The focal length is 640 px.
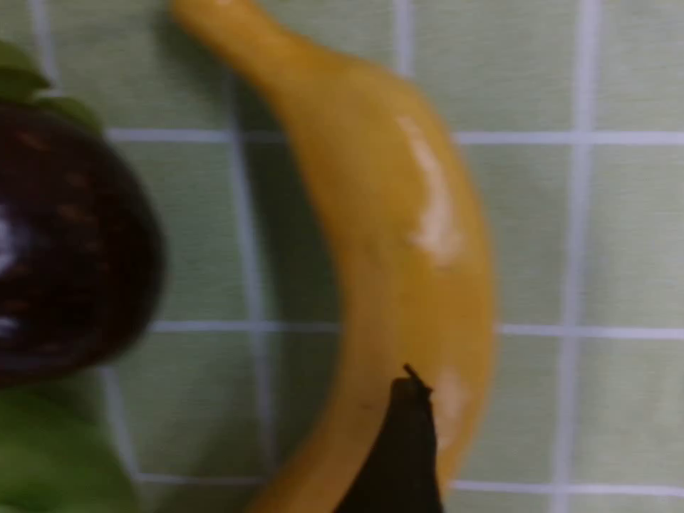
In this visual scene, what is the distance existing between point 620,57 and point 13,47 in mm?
134

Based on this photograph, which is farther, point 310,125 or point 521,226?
point 521,226

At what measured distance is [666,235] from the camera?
0.468 feet

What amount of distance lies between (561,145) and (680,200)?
0.095ft

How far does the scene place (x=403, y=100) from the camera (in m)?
0.12

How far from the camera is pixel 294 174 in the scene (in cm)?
15.0

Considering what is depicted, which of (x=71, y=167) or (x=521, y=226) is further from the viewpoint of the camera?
(x=521, y=226)

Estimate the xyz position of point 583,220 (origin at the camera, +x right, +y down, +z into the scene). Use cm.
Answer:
(5.4, -0.8, 14.4)

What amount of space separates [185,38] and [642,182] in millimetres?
105

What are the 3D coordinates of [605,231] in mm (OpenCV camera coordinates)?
(60, -6, 144)

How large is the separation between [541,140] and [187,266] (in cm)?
8.8

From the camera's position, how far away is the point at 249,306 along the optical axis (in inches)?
6.29

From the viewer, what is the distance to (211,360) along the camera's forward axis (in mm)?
165

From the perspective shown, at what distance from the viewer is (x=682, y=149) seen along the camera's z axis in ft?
0.45

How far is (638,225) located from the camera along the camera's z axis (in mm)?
143

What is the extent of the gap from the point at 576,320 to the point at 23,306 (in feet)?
0.38

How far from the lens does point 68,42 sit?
0.485ft

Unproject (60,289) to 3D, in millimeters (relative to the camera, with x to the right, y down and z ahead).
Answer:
(-48, 6, 112)

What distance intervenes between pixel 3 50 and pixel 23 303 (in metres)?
0.07

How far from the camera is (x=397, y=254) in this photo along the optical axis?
12.1 cm
